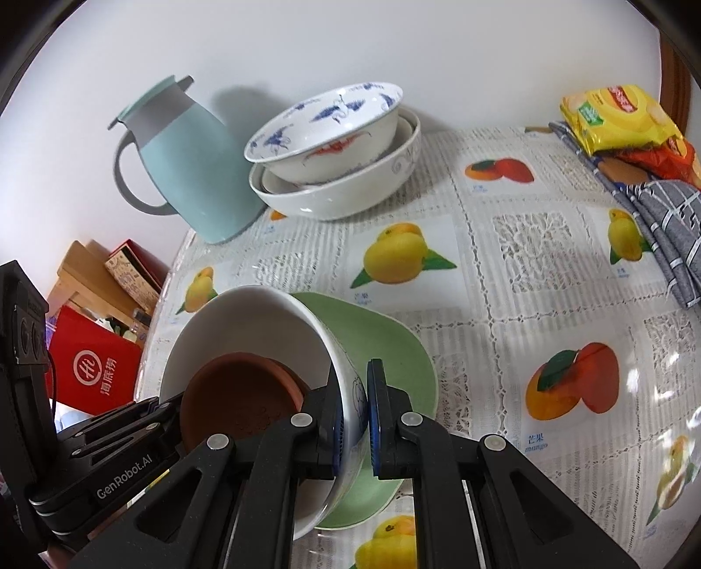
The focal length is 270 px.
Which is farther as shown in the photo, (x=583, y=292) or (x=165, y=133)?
(x=165, y=133)

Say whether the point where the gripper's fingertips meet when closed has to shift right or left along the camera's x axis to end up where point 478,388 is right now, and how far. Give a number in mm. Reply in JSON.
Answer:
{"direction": "right", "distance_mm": 80}

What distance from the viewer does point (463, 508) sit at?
0.043 metres

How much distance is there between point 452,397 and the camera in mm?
162

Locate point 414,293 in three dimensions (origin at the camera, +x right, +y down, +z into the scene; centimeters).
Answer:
(4.5, -0.4, 20.7)

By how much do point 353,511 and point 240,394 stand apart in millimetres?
91

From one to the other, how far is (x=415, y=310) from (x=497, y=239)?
0.320 feet

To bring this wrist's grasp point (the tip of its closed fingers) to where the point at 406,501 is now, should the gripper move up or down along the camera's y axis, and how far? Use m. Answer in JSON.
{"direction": "down", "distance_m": 0.094}

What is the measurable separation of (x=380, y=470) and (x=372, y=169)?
203mm

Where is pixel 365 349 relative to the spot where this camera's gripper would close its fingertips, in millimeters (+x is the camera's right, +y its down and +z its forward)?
(4, -8, 23)

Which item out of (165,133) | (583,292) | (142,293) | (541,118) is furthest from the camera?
(142,293)

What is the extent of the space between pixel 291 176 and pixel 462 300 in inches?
7.30

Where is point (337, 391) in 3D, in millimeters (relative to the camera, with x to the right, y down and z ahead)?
(-7, 33, 91)

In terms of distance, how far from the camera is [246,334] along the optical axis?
14.3cm

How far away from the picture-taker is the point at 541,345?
0.512 ft

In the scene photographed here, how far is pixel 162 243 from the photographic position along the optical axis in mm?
523

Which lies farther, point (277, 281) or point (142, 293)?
point (142, 293)

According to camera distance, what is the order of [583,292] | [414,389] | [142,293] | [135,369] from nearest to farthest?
[414,389], [583,292], [135,369], [142,293]

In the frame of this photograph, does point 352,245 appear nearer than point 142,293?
Yes

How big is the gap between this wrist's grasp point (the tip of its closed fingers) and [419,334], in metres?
0.077

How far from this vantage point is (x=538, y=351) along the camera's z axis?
15.5 centimetres

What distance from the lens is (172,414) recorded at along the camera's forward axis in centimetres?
10.7

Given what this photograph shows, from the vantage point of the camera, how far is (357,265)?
0.760 ft

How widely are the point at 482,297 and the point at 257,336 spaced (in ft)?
0.519

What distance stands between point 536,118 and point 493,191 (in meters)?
0.221

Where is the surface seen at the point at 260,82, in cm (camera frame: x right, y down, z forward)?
(-13.1, -29.8, 26.5)

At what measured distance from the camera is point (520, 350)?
160mm
